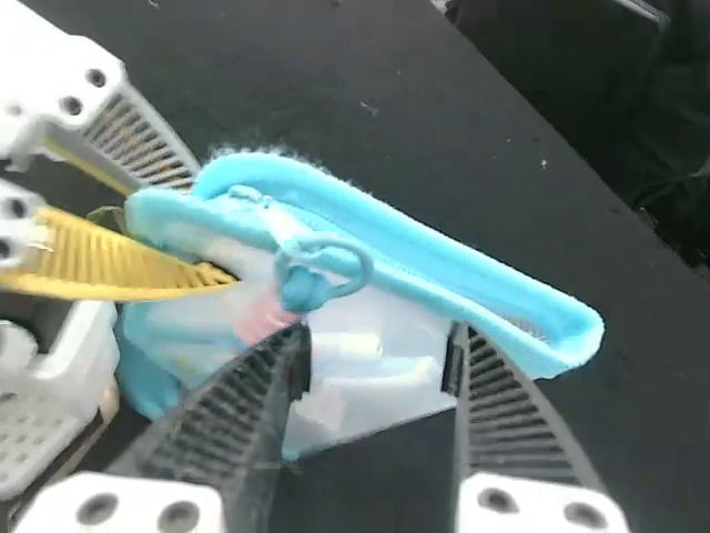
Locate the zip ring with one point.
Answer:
(331, 263)

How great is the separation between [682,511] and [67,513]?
0.399 m

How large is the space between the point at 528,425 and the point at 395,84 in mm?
478

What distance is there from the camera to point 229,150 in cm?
42.3

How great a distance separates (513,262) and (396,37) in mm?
305

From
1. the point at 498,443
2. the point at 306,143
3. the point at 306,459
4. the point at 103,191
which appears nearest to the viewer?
the point at 498,443

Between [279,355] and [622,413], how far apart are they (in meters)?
0.342

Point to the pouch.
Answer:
(387, 278)

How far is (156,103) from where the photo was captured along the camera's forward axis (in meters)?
0.434

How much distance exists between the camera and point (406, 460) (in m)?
0.316

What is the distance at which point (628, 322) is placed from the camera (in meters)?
0.418

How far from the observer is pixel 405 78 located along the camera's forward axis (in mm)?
534

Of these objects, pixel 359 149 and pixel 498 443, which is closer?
pixel 498 443

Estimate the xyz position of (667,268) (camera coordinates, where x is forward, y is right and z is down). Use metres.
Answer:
(0.464, 0.292, 0.008)

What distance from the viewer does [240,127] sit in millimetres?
441

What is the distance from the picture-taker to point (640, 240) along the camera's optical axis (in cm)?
47.6

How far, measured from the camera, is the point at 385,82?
52.3cm

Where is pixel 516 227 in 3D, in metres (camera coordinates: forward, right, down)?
(0.450, 0.150, -0.029)

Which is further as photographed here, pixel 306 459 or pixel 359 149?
pixel 359 149
